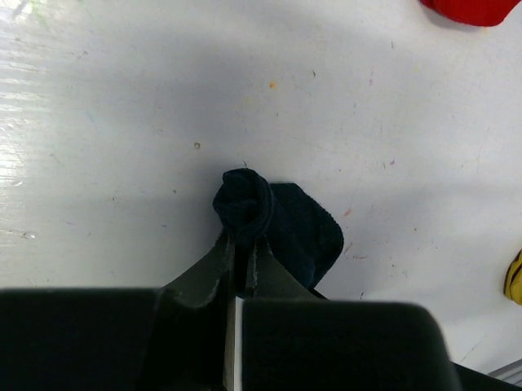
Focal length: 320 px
- Fingertips to the navy fabric sock at (254, 208), what's the distance (m)?
= 0.02
